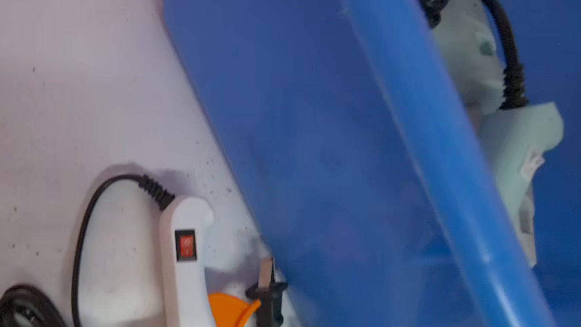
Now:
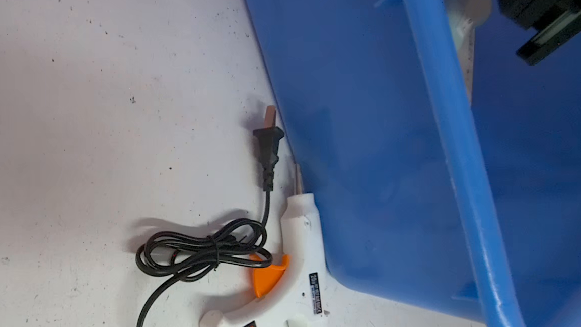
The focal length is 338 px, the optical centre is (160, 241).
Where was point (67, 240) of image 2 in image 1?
out of view
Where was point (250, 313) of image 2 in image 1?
out of view
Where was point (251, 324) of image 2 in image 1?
out of view
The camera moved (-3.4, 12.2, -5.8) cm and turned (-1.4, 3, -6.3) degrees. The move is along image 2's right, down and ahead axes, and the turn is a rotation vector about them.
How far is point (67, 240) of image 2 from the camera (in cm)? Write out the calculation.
Match in image 1: out of view, so can't triangulate
Depth by eye ≈ 20.4 cm
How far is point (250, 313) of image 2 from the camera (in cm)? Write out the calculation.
Match in image 1: out of view, so can't triangulate
Depth by eye ≈ 23.1 cm
